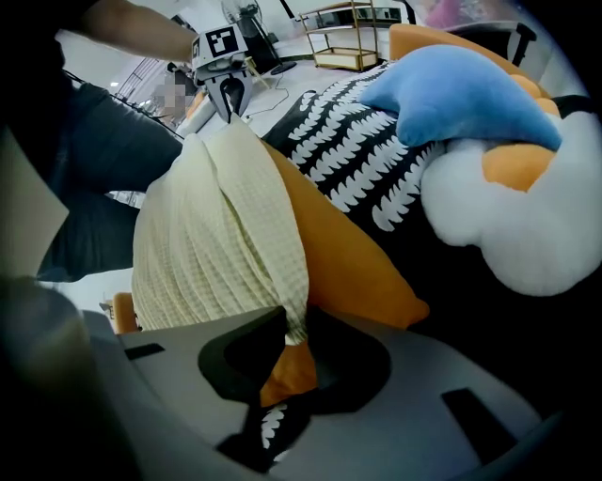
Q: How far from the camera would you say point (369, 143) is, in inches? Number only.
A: 8.8
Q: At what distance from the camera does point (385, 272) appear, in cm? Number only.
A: 14.3
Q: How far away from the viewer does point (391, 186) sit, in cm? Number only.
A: 20.1
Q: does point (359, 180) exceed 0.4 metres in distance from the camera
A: No.
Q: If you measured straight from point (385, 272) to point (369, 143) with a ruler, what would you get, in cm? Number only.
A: 23.4
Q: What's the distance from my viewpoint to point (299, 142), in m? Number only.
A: 0.287
